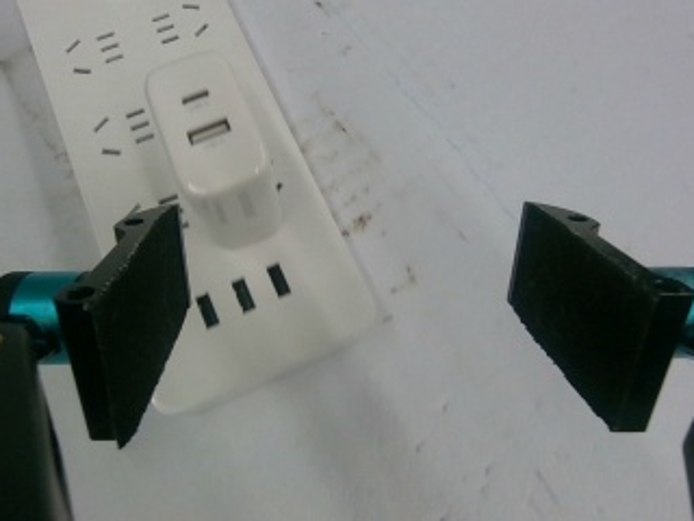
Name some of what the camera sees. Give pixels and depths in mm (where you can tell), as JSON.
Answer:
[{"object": "strip", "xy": [287, 326], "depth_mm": 168}, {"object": "charger", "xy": [215, 163]}]

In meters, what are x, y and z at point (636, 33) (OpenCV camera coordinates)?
(0.153, -0.121, 0.261)

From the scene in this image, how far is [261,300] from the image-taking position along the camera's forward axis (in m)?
0.170

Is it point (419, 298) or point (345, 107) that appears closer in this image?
point (419, 298)

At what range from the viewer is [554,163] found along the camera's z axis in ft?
0.763

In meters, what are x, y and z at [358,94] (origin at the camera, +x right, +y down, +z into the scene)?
(0.006, -0.082, 0.234)

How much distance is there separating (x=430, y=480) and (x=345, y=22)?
22.1 cm

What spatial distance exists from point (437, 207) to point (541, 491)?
0.124 m

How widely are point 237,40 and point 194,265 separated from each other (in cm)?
10.3

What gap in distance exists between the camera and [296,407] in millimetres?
189

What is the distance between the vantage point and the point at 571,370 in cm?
9.6

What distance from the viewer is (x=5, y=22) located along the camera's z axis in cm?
22.8

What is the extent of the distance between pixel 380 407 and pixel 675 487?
0.392ft

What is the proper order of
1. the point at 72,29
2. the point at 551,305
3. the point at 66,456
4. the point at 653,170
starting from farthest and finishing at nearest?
the point at 653,170 > the point at 72,29 > the point at 66,456 > the point at 551,305

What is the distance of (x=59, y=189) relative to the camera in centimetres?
20.5

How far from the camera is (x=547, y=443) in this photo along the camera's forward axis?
19.4cm

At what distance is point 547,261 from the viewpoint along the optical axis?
0.334 feet

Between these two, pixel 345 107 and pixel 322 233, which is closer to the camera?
pixel 322 233
